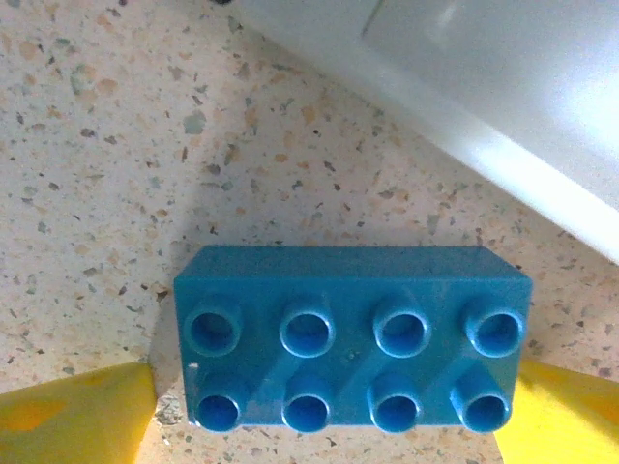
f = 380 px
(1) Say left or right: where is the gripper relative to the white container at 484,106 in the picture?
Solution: Left.
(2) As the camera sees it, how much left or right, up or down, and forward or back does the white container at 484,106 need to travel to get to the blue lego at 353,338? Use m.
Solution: Left: 0.028 metres / down: 0.044 metres / back: 0.009 metres.
